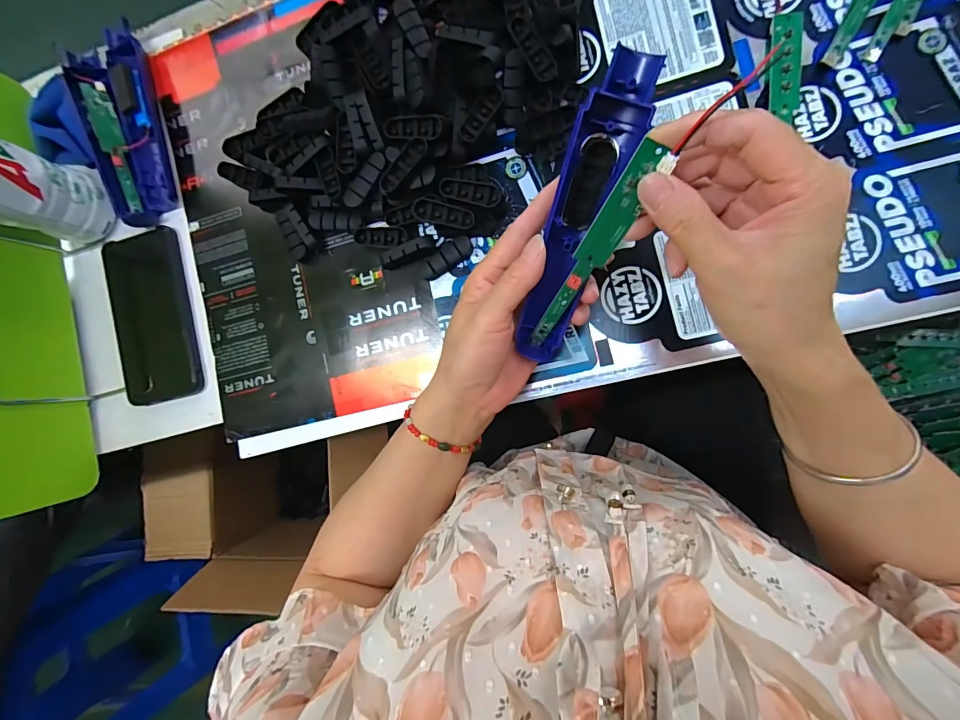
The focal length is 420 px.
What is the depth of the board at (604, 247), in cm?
24.1
